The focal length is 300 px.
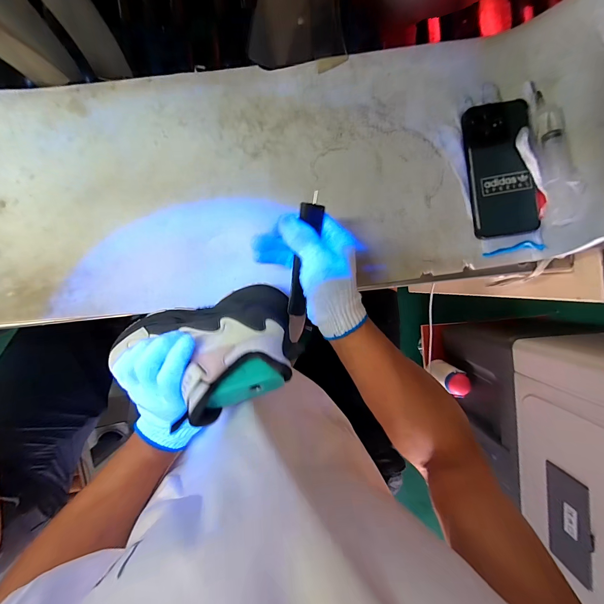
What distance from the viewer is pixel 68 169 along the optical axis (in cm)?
39.8

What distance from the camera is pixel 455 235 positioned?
40.7 centimetres

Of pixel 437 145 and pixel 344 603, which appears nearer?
pixel 344 603

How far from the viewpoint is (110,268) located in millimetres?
407

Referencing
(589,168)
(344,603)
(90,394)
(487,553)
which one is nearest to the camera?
(344,603)

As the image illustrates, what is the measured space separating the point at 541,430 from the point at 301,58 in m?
0.77

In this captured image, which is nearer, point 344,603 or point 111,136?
point 344,603

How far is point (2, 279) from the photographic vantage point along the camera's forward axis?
15.76 inches

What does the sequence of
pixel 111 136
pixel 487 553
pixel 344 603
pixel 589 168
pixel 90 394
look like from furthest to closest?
pixel 90 394
pixel 111 136
pixel 589 168
pixel 487 553
pixel 344 603

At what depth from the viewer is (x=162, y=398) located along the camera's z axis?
0.34 m

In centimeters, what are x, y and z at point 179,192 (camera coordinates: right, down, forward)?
(-16.1, -14.5, 40.3)

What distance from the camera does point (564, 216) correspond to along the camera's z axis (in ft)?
1.25

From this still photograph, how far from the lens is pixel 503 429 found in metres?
0.73

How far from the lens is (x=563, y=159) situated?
0.36 metres

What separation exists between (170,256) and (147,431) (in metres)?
0.23

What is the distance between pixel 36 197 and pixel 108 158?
10.7 centimetres

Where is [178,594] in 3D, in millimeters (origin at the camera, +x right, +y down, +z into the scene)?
(-70, 166, 173)

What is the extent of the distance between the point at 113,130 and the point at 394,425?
52.4 cm

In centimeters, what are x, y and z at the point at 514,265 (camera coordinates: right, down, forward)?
(29.9, -5.1, 42.7)

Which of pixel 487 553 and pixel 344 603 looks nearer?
pixel 344 603

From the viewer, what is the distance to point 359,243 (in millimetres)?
407

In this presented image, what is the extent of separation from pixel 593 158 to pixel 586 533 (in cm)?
61.2

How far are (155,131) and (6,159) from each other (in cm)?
19.5
